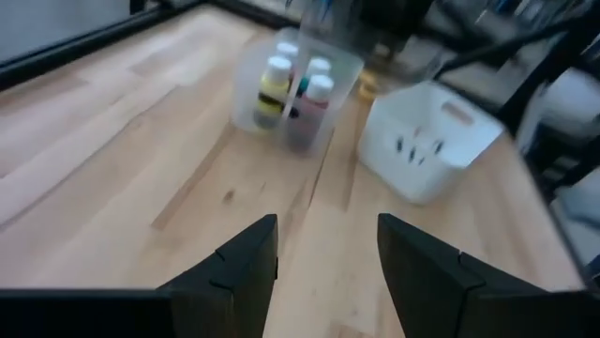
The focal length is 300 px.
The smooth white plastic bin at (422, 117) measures 5.5 in across.
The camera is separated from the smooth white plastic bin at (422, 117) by 20.4 in.
